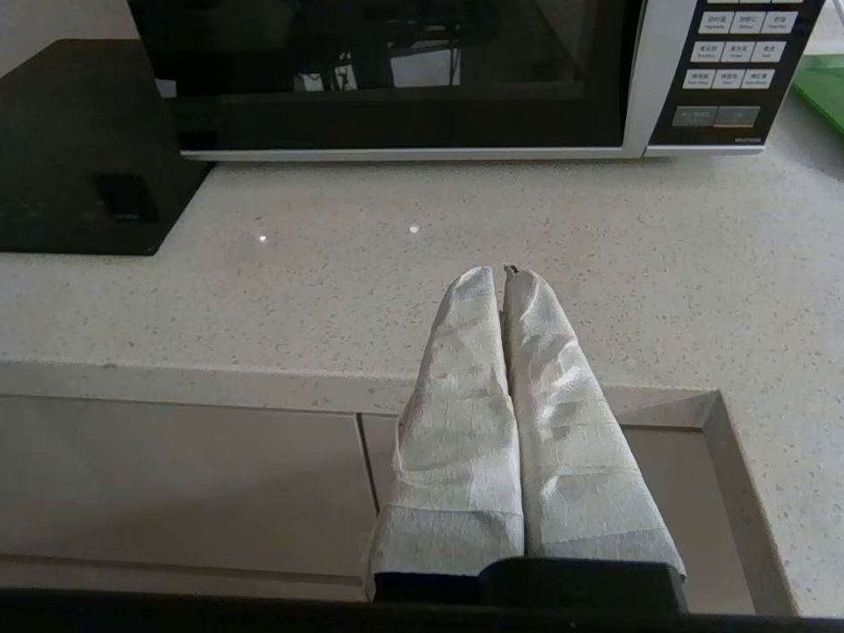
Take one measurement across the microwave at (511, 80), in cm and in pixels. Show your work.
True size ≈ 48.5 cm
Endpoints: (156, 80), (790, 80)
Size in pixels = 790 - 156 = 634 px
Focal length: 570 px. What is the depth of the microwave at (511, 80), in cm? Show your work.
Depth = focal length × true size / size in pixels = 570 × 48.5 / 634 = 43.6 cm
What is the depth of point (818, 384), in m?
0.323
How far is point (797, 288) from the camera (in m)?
0.373
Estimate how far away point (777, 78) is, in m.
0.425
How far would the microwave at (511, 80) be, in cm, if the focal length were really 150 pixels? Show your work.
Depth = focal length × true size / size in pixels = 150 × 48.5 / 634 = 11.5 cm
